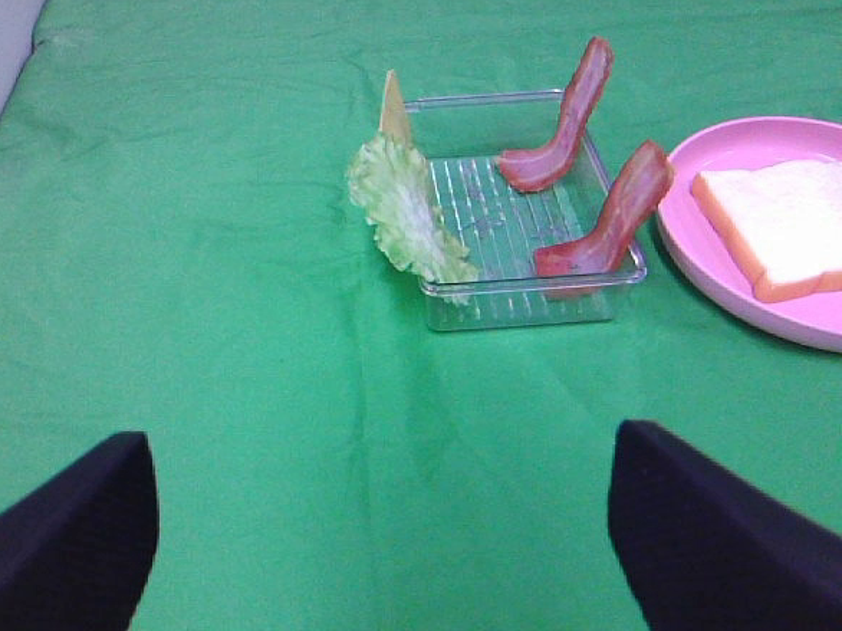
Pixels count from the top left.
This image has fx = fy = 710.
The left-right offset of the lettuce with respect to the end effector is 11mm to the right.
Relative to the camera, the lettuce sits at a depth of 438mm.
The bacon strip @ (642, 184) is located 350mm from the end effector's fingertips.
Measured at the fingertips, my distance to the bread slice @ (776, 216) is 447mm.
